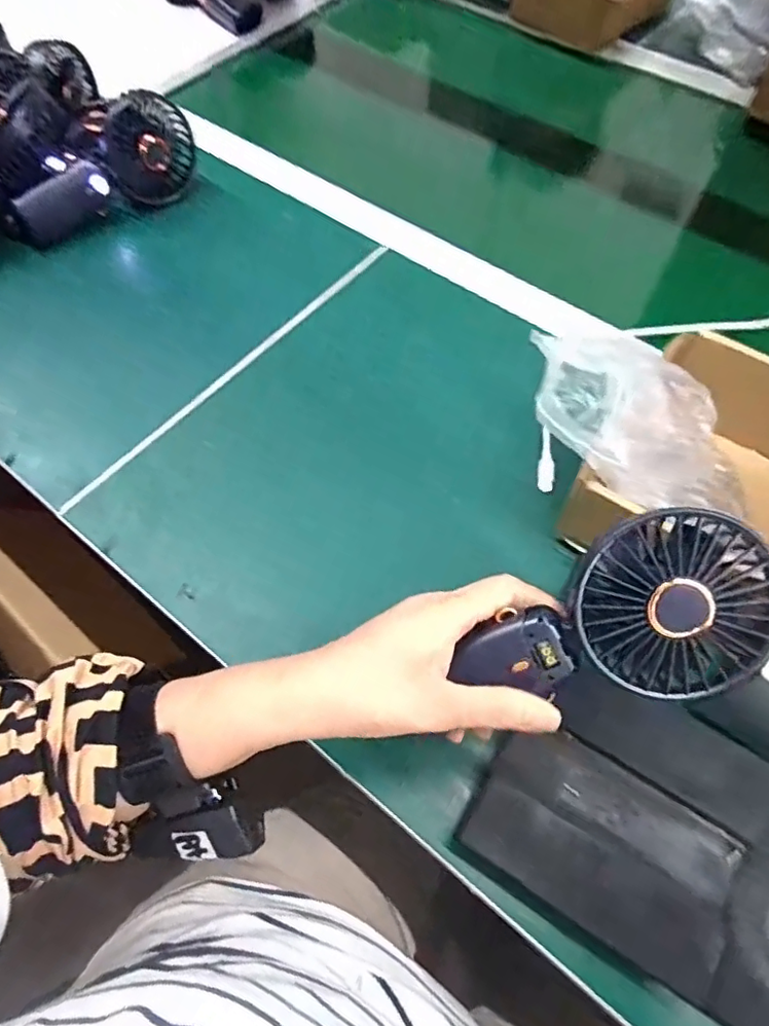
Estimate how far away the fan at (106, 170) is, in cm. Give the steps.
Opposite edges: (3, 215), (196, 147)
Real size ≈ 20.7 cm
Apparent size = √((196 − 3)² + (215 − 147)²) = 205 px
Focal length ≈ 580 px
Distance from the camera = focal length × real size ÷ apparent size = 580 × 20.7 ÷ 205 = 58.6 cm
